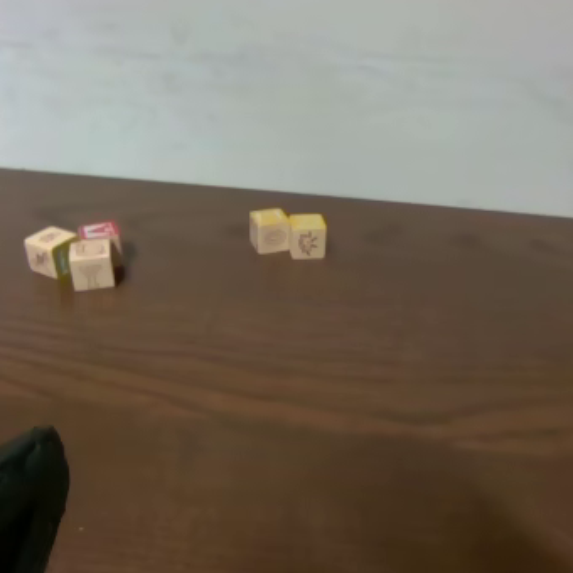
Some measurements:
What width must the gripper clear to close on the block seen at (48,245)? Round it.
Approx. 3 cm.
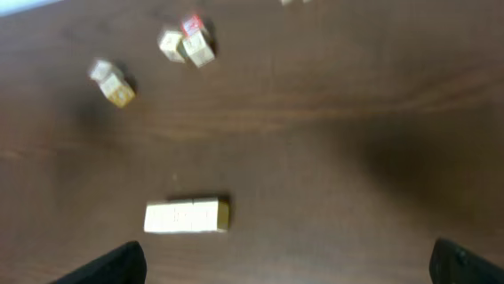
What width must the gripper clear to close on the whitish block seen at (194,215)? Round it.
Approx. 3 cm.
